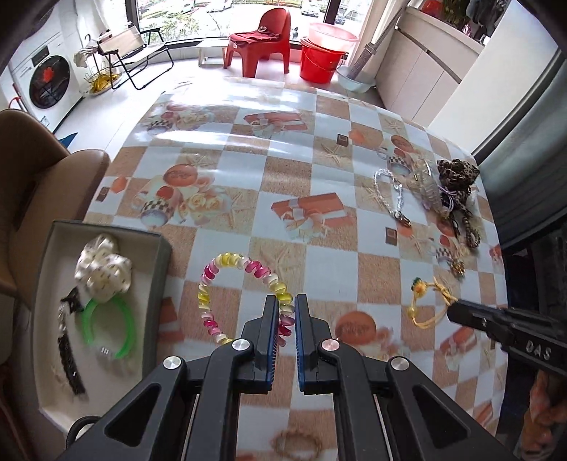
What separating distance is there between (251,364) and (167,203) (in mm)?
252

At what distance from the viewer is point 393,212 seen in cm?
30.1

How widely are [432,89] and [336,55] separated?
757 mm

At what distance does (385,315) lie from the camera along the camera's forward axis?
0.24m

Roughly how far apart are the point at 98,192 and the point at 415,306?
19.31 inches

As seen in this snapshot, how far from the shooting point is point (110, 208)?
24.9 cm

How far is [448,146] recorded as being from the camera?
0.41 metres

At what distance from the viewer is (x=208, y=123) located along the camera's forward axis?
32.8 centimetres

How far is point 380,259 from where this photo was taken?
0.881 feet

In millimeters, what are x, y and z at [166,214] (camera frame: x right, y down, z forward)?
(-149, -21, 256)

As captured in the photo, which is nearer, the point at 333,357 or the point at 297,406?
the point at 333,357

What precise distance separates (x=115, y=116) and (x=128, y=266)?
1612 mm

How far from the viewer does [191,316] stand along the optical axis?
8.35 inches

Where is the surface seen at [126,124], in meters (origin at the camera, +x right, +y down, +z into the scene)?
(-1.024, -0.711, 1.072)

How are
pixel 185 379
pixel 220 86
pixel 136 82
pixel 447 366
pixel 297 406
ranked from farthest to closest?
pixel 136 82 > pixel 220 86 > pixel 447 366 > pixel 297 406 > pixel 185 379

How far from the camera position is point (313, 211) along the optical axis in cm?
28.4

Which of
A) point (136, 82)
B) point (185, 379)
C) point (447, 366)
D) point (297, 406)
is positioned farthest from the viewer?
point (136, 82)

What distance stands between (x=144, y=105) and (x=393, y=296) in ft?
5.65

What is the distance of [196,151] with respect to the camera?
0.992 ft

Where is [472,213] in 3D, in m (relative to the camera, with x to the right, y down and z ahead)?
(0.388, -0.042, 0.338)

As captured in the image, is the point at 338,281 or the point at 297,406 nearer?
the point at 297,406

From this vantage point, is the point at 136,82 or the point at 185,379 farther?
the point at 136,82

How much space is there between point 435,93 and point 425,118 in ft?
0.49
